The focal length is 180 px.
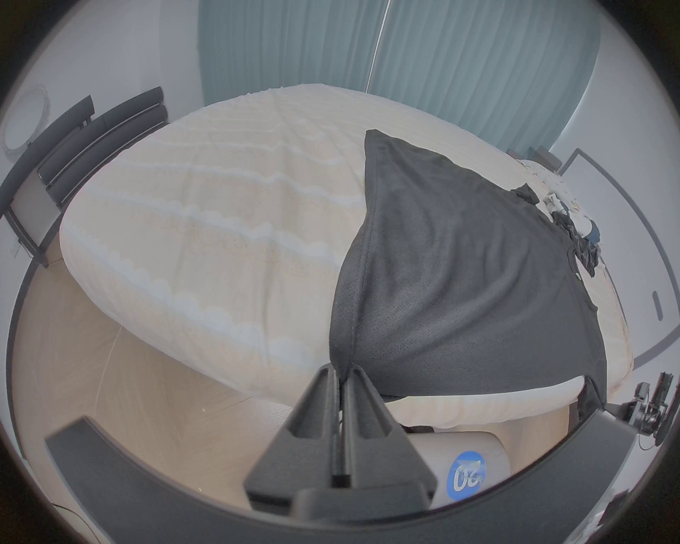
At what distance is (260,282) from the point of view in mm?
123

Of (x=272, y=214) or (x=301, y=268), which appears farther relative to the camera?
(x=272, y=214)

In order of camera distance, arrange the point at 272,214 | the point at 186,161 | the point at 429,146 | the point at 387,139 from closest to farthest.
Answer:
the point at 272,214 → the point at 186,161 → the point at 387,139 → the point at 429,146

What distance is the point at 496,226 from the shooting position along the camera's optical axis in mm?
204

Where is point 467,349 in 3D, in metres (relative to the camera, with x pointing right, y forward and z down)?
(0.100, 0.119, 0.060)

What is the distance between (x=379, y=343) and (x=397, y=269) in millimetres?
59

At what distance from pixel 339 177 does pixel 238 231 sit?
0.134 meters

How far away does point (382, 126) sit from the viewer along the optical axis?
0.388m

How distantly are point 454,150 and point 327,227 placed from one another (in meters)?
0.529

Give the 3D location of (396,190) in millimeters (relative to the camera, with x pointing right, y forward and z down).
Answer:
(68, 202, -97)

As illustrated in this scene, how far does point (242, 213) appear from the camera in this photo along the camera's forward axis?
0.151 metres

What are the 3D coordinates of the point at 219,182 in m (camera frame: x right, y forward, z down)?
(-0.134, 0.170, -0.100)

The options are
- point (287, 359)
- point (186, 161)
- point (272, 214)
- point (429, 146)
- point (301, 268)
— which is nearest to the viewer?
point (287, 359)

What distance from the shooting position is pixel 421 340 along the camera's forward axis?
116mm

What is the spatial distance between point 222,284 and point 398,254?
0.139 meters

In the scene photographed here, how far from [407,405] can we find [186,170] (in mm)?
349

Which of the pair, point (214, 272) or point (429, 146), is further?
point (429, 146)

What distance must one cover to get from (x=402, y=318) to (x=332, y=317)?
0.156 feet

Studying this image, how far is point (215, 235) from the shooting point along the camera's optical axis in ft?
0.440

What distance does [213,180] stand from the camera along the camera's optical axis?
0.561ft

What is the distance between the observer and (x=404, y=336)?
115 mm

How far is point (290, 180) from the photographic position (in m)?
0.186

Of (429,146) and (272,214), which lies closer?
(272,214)
